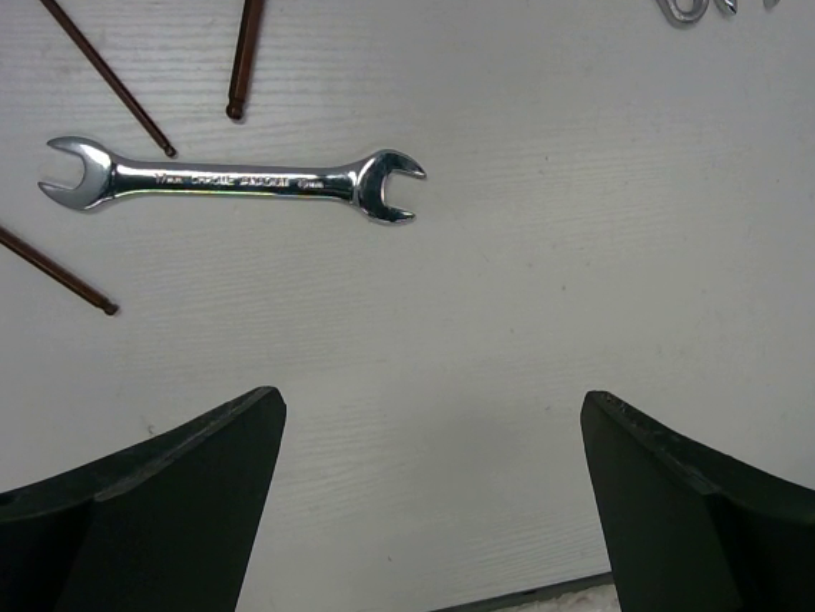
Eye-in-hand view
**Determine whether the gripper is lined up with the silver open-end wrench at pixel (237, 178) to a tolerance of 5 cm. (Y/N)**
N

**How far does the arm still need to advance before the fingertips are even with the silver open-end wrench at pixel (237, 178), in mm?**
156 mm

